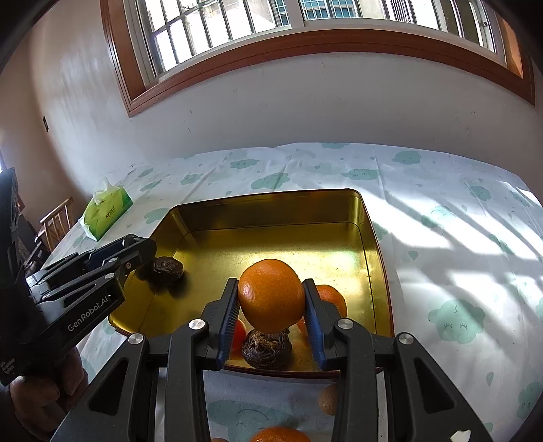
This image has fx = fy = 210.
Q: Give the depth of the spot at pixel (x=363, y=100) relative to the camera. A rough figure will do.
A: 41 centimetres
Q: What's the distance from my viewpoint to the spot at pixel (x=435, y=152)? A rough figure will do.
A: 32 centimetres
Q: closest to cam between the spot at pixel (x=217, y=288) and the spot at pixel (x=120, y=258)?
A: the spot at pixel (x=120, y=258)
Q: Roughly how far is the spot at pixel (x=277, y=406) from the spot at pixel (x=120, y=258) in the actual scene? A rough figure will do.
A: 16 centimetres
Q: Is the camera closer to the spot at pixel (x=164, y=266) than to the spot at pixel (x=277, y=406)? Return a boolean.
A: false
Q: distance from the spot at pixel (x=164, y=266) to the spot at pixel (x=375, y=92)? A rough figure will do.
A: 57 centimetres
